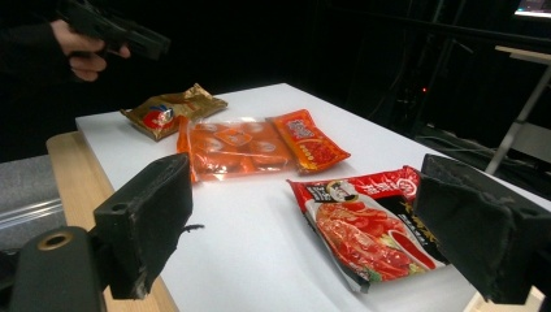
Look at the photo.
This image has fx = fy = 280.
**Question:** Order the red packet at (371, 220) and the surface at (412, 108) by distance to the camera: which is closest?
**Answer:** the red packet at (371, 220)

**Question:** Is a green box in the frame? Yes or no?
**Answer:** no

